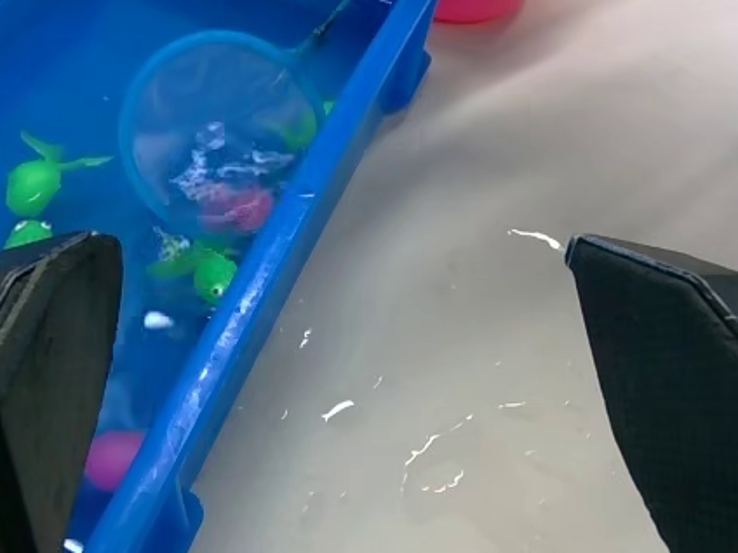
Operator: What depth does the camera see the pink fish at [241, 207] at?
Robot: Approximately 25 cm.
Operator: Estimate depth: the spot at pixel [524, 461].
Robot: Approximately 25 cm.
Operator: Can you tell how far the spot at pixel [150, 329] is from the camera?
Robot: Approximately 24 cm.
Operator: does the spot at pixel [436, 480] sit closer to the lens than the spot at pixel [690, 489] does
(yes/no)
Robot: No.
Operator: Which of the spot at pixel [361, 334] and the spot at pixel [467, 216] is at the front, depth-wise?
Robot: The spot at pixel [361, 334].
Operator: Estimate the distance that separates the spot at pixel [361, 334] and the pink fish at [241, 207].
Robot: Approximately 7 cm.
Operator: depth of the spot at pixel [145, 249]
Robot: Approximately 25 cm.
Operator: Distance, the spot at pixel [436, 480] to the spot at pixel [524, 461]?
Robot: Approximately 3 cm.
